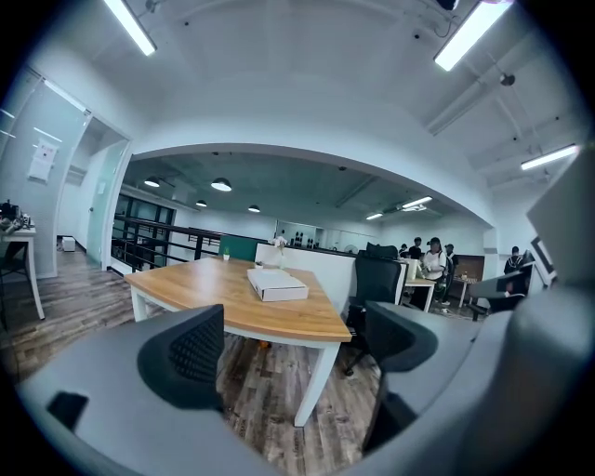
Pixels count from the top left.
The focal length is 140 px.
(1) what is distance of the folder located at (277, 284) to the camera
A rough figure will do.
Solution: 64 cm
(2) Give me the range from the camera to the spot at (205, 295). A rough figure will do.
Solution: 50 cm
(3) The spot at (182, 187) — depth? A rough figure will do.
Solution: 450 cm
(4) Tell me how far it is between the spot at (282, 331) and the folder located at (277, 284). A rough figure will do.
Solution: 27 cm
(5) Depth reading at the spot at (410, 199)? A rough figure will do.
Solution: 424 cm
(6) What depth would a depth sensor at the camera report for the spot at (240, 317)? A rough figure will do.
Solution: 41 cm
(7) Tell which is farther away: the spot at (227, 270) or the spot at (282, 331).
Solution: the spot at (227, 270)
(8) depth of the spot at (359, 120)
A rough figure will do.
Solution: 152 cm
